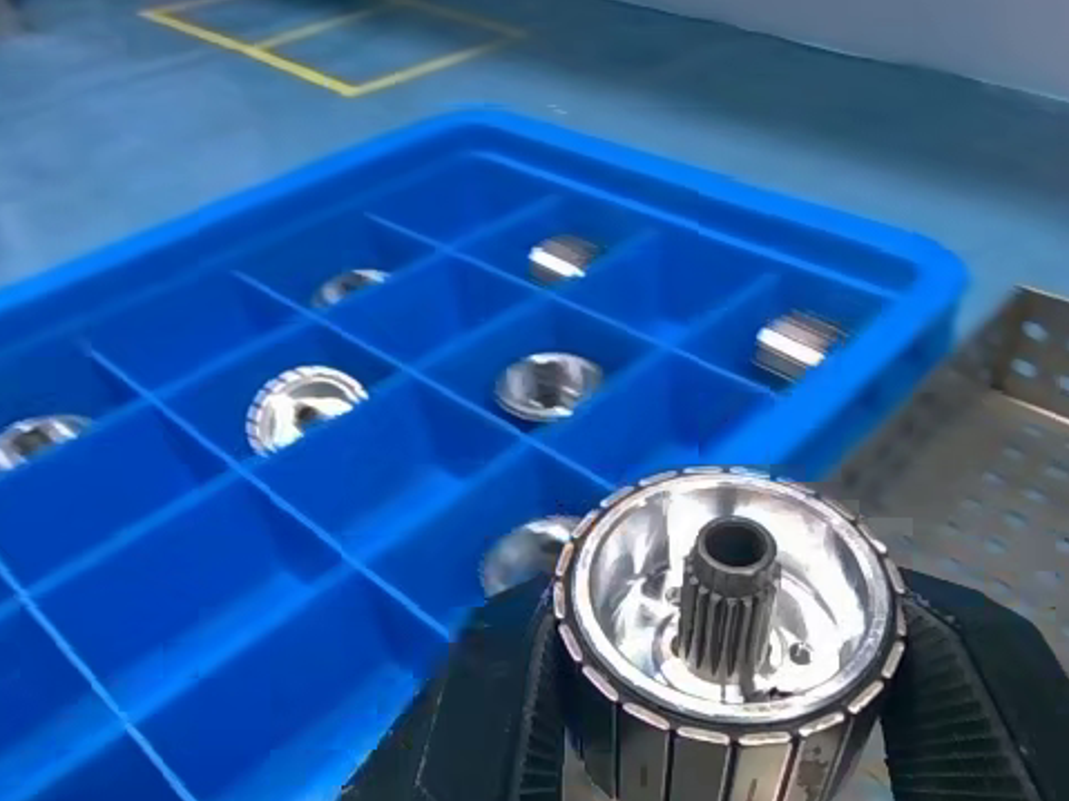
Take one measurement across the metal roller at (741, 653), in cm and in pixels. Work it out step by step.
True size ≈ 3.1 cm
Endpoints: (567, 653), (900, 653)
Apparent size = 900 - 567 = 333 px
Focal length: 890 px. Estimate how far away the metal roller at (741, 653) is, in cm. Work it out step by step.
Distance = focal length × true size / apparent size = 890 × 3.1 / 333 = 8.3 cm
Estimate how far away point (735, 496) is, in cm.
9.7
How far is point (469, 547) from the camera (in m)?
0.251
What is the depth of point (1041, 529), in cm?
28.4
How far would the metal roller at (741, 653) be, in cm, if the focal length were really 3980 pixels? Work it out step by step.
Distance = focal length × true size / apparent size = 3980 × 3.1 / 333 = 37.1 cm
